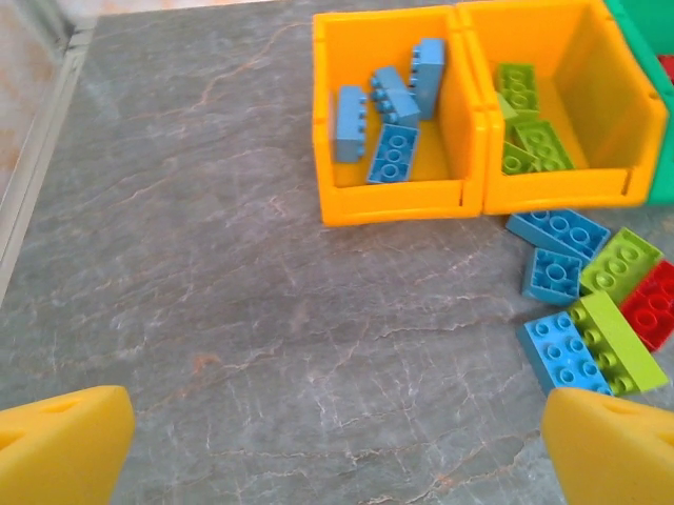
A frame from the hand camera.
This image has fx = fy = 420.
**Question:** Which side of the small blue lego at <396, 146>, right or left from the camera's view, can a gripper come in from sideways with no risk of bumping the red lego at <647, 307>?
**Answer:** Left

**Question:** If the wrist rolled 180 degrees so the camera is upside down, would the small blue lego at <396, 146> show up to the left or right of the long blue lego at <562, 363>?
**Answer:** Right

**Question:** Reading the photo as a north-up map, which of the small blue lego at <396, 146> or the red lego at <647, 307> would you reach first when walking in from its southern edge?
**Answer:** The red lego

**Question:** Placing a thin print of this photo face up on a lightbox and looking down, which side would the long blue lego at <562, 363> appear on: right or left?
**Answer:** Right

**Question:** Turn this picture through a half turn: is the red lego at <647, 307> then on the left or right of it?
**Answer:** Left

